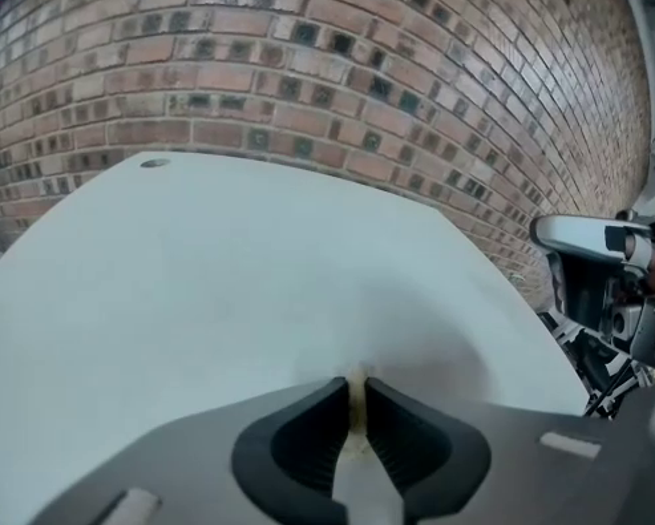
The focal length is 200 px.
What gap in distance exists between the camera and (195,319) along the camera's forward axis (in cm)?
13.6

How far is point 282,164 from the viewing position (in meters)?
0.46

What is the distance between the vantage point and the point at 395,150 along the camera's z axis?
1.520ft

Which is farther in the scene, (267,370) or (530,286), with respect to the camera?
(530,286)

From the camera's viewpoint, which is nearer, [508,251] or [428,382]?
[428,382]

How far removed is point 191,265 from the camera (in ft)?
0.57

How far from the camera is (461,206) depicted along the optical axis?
0.59 meters

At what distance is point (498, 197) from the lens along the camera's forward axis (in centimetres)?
57.4

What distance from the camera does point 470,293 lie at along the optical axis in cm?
25.4

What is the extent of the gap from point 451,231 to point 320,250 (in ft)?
1.22

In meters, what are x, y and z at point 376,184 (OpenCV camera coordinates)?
(0.129, -0.215, 0.518)

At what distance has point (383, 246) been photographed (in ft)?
0.94

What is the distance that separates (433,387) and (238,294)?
0.605ft

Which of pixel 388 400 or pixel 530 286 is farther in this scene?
pixel 530 286

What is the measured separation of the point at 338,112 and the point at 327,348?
1.552ft

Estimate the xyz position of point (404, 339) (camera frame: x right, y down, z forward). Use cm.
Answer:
(7.1, 7.2, 16.8)

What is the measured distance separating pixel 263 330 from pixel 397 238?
0.26 metres

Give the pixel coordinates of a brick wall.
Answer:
(328, 61)
